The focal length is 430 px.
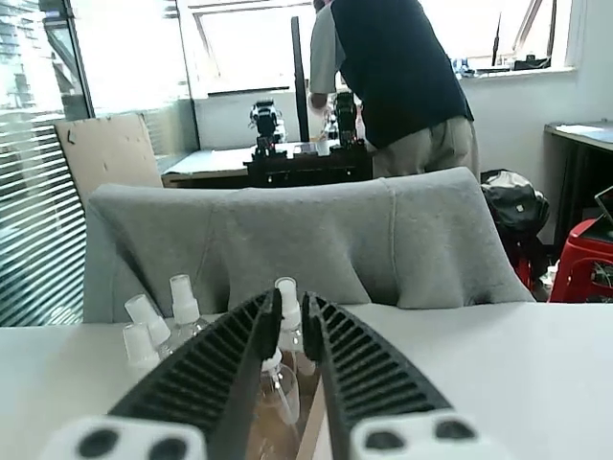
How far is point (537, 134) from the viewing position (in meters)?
2.357

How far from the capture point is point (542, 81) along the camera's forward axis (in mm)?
2266

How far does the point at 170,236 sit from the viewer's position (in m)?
0.535

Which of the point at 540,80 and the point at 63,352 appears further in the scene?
the point at 540,80

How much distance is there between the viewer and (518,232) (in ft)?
6.764

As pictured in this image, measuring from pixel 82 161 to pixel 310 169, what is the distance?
67.9 cm

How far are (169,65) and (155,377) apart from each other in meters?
2.275

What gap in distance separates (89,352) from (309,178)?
37.77 inches

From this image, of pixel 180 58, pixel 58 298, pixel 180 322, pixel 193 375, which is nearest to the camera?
pixel 193 375

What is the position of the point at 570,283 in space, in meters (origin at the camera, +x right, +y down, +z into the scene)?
(0.896, 0.186, 1.518)

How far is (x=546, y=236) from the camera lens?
8.090 feet

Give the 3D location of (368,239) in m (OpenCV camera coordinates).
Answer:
(0.067, 0.011, 0.534)

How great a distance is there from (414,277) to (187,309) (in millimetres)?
291

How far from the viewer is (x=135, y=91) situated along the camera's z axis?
1761mm

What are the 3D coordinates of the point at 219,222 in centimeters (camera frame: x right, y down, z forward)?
(-11.6, -0.9, 52.6)

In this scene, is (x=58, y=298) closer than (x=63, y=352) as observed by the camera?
No

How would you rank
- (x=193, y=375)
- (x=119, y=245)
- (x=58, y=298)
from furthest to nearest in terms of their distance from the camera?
(x=58, y=298) → (x=119, y=245) → (x=193, y=375)

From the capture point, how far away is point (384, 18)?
50.90 inches

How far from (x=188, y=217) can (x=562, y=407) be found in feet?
1.452

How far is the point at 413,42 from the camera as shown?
4.326 feet

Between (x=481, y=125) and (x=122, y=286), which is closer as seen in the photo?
(x=122, y=286)

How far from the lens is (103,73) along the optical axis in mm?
1544

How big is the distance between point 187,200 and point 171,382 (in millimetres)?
448
